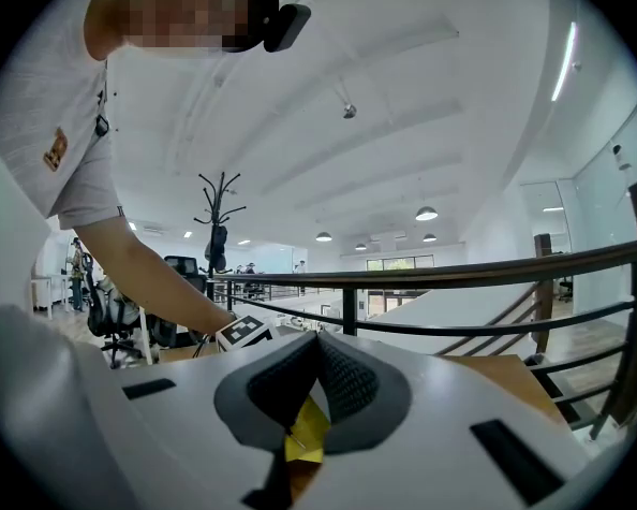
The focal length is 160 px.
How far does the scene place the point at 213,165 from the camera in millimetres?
3539

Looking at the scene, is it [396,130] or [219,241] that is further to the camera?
[396,130]

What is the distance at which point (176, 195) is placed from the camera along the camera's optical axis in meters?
4.174

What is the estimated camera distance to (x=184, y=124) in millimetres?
2030

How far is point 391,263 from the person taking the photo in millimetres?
7484

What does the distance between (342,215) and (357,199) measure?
1.229 meters

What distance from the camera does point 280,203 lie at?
227.57 inches

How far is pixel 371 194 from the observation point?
521.1 centimetres

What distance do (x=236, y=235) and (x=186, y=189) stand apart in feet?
8.780

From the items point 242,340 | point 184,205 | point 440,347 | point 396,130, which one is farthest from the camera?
point 184,205

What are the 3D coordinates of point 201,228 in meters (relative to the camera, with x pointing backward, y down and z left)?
(-5.927, -1.113, 4.983)

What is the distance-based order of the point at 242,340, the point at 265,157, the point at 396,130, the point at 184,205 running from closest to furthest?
the point at 242,340 < the point at 396,130 < the point at 265,157 < the point at 184,205

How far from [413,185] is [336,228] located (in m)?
3.728

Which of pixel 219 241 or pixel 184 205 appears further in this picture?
pixel 184 205

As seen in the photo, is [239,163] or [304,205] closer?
[239,163]

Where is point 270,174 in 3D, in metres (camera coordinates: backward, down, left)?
(-4.235, -2.303, 1.364)

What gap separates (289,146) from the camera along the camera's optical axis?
10.875 feet

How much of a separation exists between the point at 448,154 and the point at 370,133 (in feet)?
7.314

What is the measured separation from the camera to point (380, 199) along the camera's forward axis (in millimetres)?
5393

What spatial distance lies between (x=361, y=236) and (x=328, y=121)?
555.6cm

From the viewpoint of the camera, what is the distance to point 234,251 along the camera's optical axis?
6407 mm

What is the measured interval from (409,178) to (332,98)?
3.239 metres

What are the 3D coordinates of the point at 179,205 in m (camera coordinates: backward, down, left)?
(-4.617, -1.751, 5.008)
